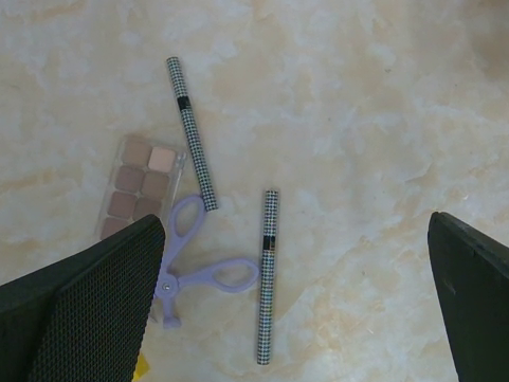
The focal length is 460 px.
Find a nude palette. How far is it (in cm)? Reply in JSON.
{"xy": [148, 164], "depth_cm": 36.3}
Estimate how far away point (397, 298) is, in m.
0.35
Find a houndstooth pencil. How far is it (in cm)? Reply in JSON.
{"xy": [174, 65], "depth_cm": 37.4}
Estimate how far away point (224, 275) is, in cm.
35.3
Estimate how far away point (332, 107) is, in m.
0.37
